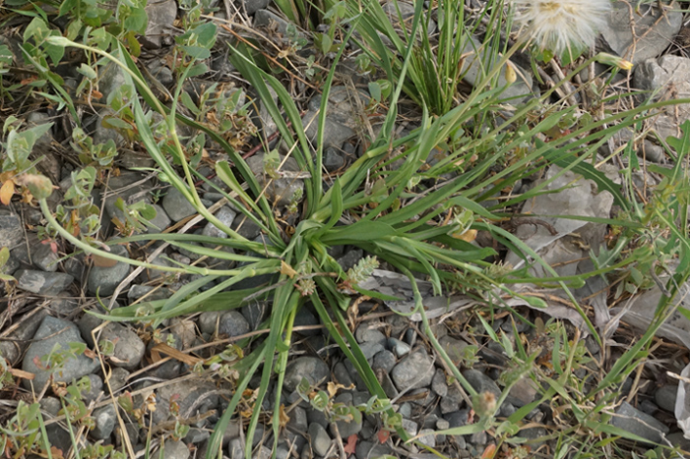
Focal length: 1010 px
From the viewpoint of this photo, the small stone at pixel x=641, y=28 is 84.2 cm away.
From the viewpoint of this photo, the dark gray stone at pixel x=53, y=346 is 65.0 cm away.
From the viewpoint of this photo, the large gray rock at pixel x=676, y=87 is 80.6 cm away.
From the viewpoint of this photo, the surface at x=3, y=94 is 70.3 cm away.
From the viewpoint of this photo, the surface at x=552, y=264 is 72.5 cm away.
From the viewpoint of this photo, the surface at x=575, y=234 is 73.5 cm away.
